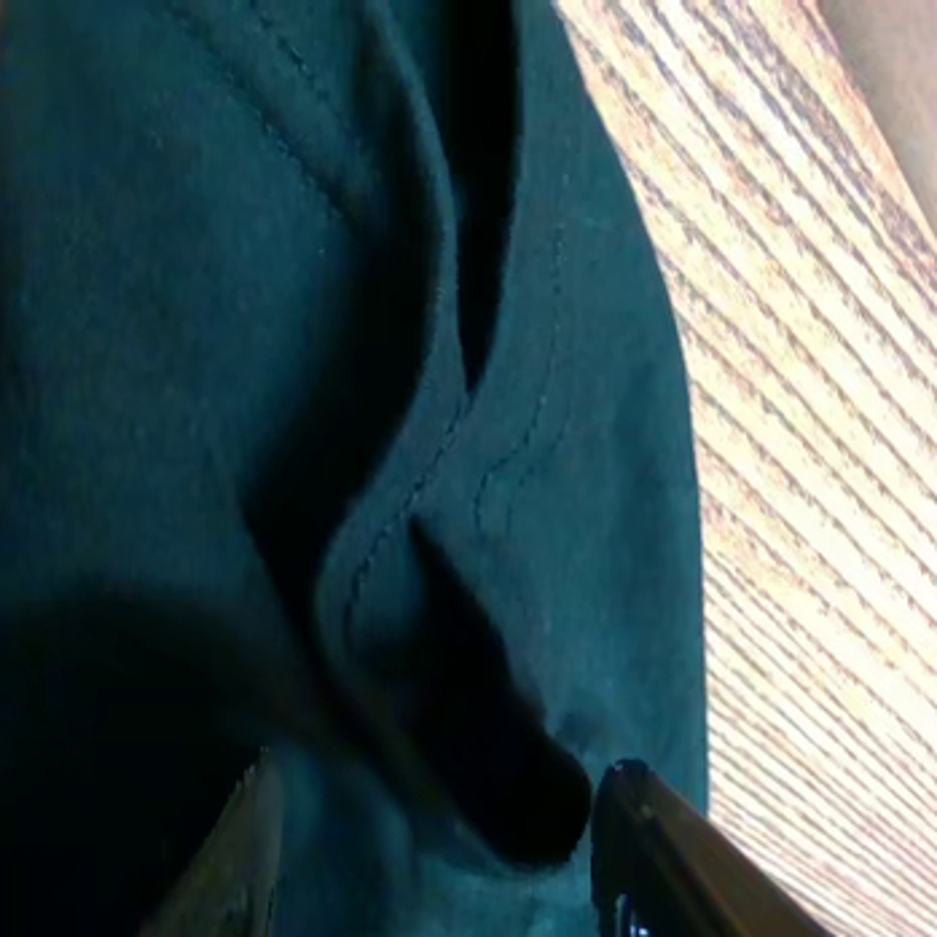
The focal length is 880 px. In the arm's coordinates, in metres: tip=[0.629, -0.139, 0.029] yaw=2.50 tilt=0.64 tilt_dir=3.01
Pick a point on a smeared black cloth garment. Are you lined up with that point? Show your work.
Smeared black cloth garment: pixel (138, 465)
Going straight down, the gripper lands at: (354, 730)
Gap right in the image ≈ -0.024 m
Gap up in the image ≈ 0.034 m
Image right, in the arm's axes = (cos(yaw), sin(yaw)) = (cos(2.50), sin(2.50)) = (-0.801, 0.598)
Image up, in the arm's axes = (-sin(yaw), cos(yaw)) = (-0.598, -0.801)
Move = gap right × image right + gap up × image up = -0.024 × (-0.801, 0.598) + 0.034 × (-0.598, -0.801) = (-0.001, -0.042) m
New position = tip + move = (0.629, -0.139) + (-0.001, -0.042) = (0.628, -0.181) m
Distance to move = √((-0.001)² + (-0.042)²) = 0.042 m
Lined up (within 0.02 m)? 0.042 ≥ 0.02, so no
